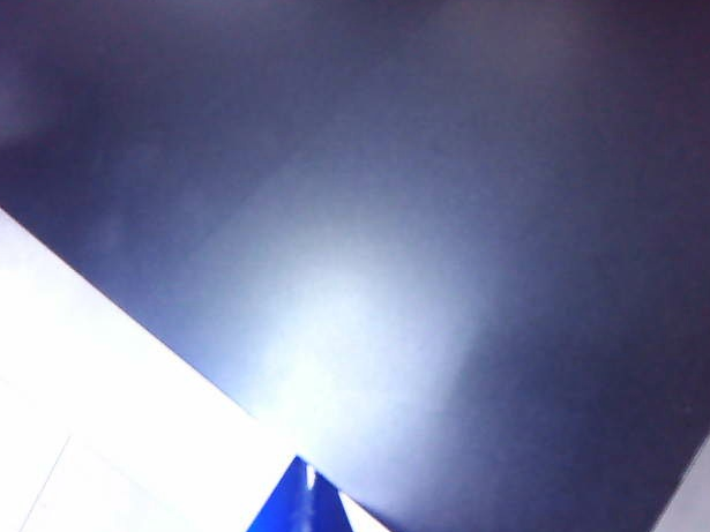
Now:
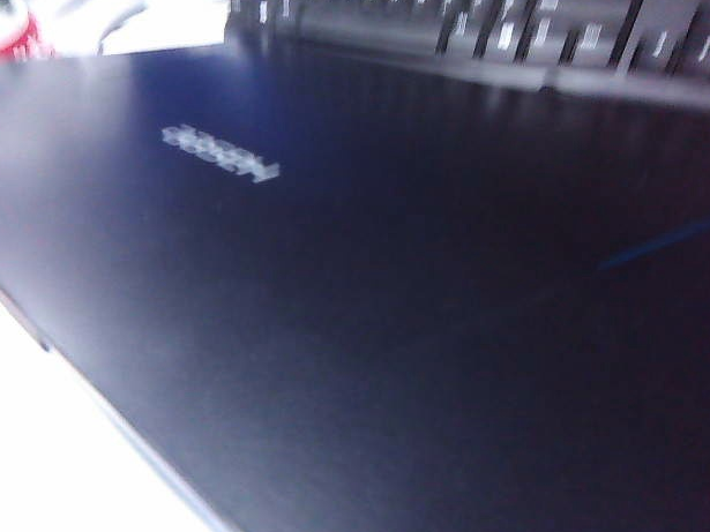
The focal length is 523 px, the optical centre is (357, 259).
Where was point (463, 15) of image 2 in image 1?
out of view
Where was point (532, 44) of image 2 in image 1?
out of view
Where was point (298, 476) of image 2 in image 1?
moved
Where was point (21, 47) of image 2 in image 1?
out of view
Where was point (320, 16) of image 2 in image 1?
out of view
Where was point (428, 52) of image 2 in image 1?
out of view
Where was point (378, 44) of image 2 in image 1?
out of view
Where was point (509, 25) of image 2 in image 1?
out of view
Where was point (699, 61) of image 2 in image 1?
out of view
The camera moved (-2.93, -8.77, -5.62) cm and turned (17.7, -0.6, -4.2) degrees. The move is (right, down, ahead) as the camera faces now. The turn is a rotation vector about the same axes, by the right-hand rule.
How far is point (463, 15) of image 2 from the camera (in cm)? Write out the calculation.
Match in image 1: out of view, so can't triangulate
Estimated depth ≈ 29.3 cm
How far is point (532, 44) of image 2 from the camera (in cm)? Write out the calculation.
Match in image 1: out of view, so can't triangulate
Estimated depth ≈ 27.1 cm
